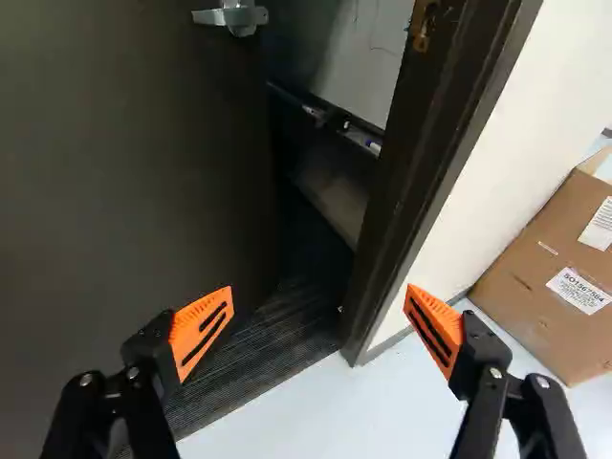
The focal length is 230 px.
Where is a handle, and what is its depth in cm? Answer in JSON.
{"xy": [232, 16], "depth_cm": 40.2}
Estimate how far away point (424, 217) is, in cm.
39.6
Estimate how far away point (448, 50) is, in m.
0.283
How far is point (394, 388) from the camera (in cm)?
86.3
